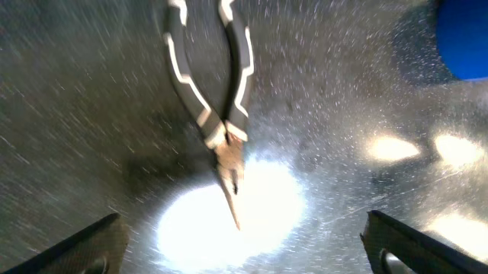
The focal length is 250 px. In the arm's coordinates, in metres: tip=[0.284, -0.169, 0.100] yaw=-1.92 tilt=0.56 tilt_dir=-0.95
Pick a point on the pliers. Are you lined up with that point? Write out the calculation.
Pliers: at (224, 134)
Going straight down, the gripper lands at: (206, 184)
Offset right in the picture ≈ 0.010 m
Offset up in the picture ≈ 0.037 m
Picture right, in the arm's axes = (cos(yaw), sin(yaw)) = (cos(-1.92), sin(-1.92)) = (-0.342, -0.940)
Picture up, in the arm's axes = (-sin(yaw), cos(yaw)) = (0.940, -0.342)
Move = offset right * picture right + offset up * picture up = 0.010 * (-0.342, -0.940) + 0.037 * (0.940, -0.342) = (0.031, -0.022) m
Target = tip + move = (0.284, -0.169) + (0.031, -0.022) = (0.315, -0.191) m
Distance to move = sqrt(0.031^2 + (-0.022)^2) = 0.038 m
Lined up (within 0.02 m)? 0.038 >= 0.02, so no
